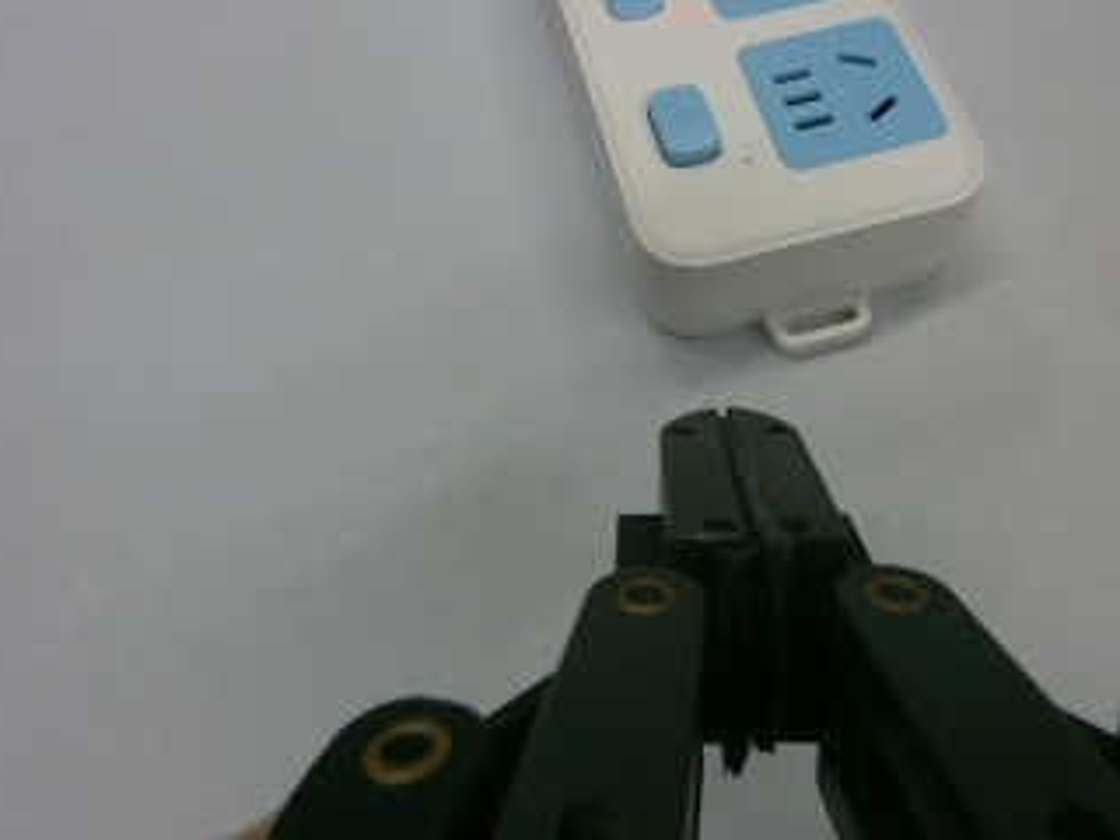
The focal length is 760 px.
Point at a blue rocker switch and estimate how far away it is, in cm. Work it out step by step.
Position in the image: (680, 113)
Opposite edges: (655, 135), (711, 116)
Apparent span = sqrt((711 - 655)**2 + (135 - 116)**2) = 59 px
Actual span ~ 1.2 cm
Depth = focal length * actual span / apparent span = 760 * 1.2 / 59 = 15.5 cm
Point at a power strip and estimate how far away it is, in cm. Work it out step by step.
Position in the image: (782, 134)
Opposite edges: (607, 176), (981, 176)
Apparent span = 981 - 607 = 374 px
Actual span ~ 7.2 cm
Depth = focal length * actual span / apparent span = 760 * 7.2 / 374 = 14.6 cm
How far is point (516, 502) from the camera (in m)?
0.152
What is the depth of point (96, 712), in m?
0.138
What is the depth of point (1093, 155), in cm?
18.2
